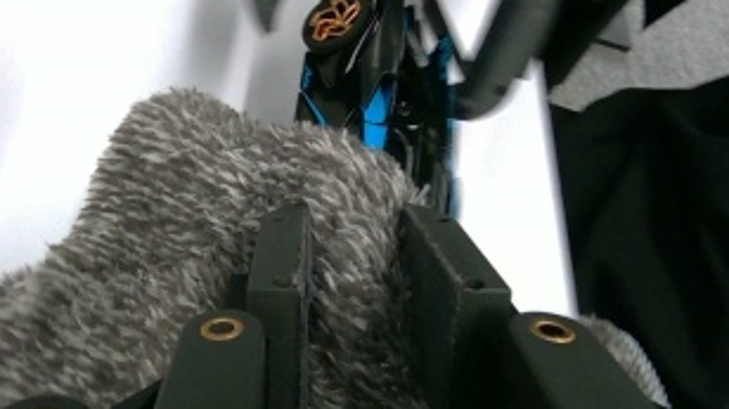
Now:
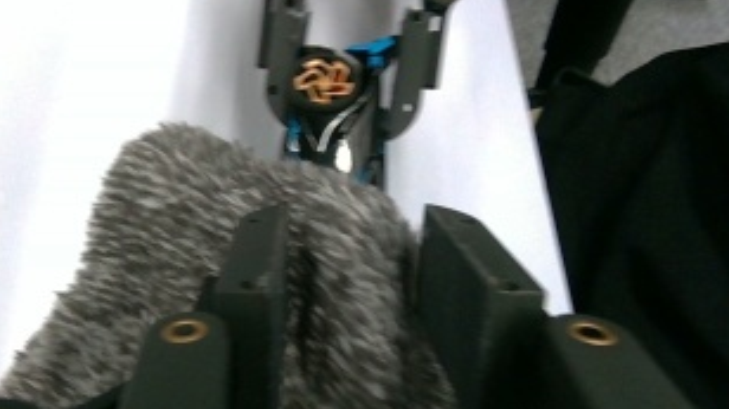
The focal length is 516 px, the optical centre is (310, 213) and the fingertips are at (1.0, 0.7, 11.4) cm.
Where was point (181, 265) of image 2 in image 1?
[183, 220]
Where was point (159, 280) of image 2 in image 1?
[160, 235]
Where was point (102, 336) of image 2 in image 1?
[96, 290]
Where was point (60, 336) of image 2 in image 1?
[52, 285]
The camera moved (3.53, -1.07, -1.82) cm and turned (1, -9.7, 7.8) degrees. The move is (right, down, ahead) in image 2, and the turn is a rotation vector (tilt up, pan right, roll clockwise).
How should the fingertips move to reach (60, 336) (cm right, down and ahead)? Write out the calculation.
In image 1: (52, 285)
Lens distortion: small
Without the rotation = (52, 285) rotated by (-1, 9.7, -7.8) degrees = (164, 316)
Disparity in x = 164 - 60 = 104 px
Pixels from centre = 164 - 310 = -146 px
Depth = (focal length * move right - pixels from centre * move ahead) / disparity = (516 * 3.53 - (-146) * (-1.82)) / 104 = (1821.48 - 265.72) / 104 = 1555.76 / 104 = 15.0 cm
Right of the camera = (x - centre x) * depth / focal length = (60 - 310) * 15.0 / 516 = -7.3 cm
Down from the camera = (y - centre y) * depth / focal length = (336 - 213) * 15.0 / 516 = 3.6 cm
Offset = (right, down, depth) - fingertips = (-7.3, 3.6, 15.0) - (1.0, 0.7, 11.4) = (-8.3, 2.9, 3.6) cm
Between the fingers? no
